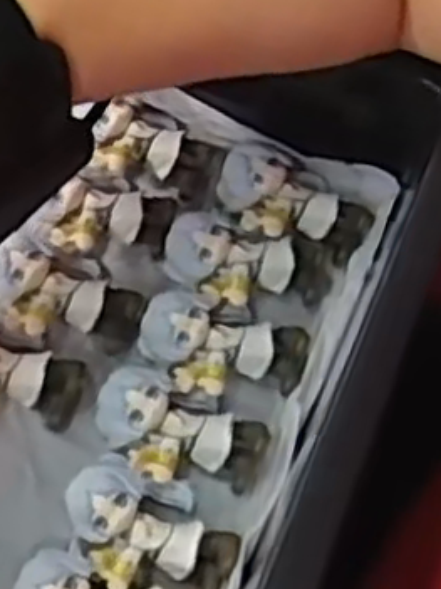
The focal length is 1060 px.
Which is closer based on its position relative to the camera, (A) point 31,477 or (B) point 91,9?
(B) point 91,9

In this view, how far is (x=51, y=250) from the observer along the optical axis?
1.353ft

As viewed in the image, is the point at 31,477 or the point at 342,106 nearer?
the point at 31,477

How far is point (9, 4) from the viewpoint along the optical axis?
30.4 centimetres

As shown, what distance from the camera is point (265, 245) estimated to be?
0.413 metres

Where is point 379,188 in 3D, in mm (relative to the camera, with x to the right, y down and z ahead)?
(64, -43, 432)

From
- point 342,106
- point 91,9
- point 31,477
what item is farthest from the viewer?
point 342,106

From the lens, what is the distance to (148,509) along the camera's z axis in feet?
1.265

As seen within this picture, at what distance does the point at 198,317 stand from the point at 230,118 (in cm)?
9.0

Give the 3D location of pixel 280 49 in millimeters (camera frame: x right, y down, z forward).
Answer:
(20, -81, 347)

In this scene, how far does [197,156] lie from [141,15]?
120mm

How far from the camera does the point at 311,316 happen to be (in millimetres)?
422

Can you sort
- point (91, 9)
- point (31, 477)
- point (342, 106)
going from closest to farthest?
point (91, 9) → point (31, 477) → point (342, 106)

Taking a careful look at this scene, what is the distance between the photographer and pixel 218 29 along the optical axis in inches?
13.10

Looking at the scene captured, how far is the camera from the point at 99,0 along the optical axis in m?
0.315

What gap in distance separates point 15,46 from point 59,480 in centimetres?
16.5

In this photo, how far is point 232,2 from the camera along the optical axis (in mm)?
332

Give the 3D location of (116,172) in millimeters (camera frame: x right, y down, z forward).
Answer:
(-42, -50, 427)

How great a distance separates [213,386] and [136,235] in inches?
2.85

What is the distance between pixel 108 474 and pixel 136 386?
3.3 cm

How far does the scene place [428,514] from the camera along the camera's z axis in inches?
19.92

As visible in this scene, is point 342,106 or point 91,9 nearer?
point 91,9
